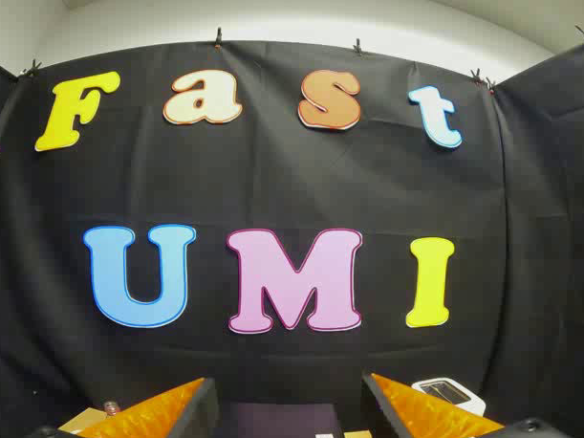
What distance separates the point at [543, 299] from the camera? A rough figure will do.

31 in

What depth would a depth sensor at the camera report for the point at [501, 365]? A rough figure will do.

33 in

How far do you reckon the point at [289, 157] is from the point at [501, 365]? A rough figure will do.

44 in

